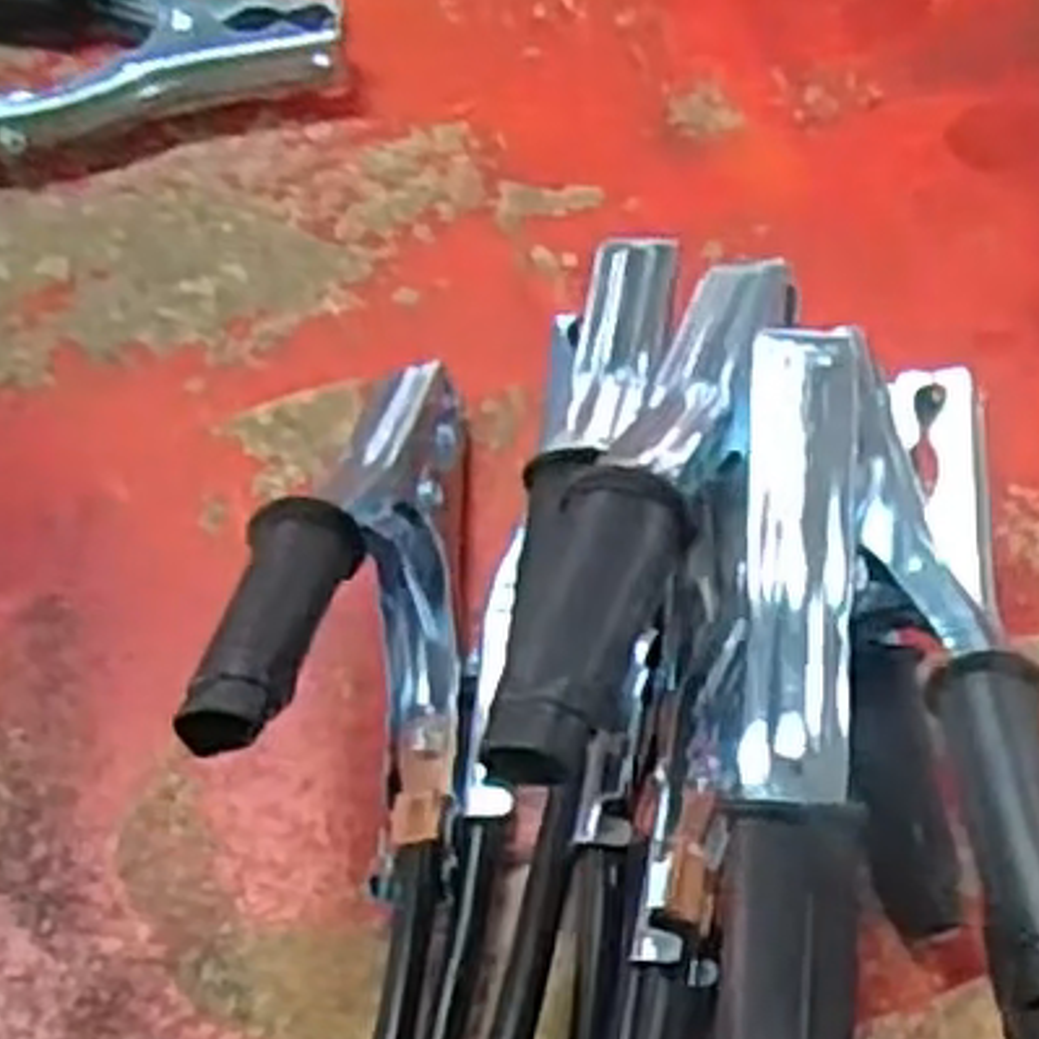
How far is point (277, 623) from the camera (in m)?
0.33
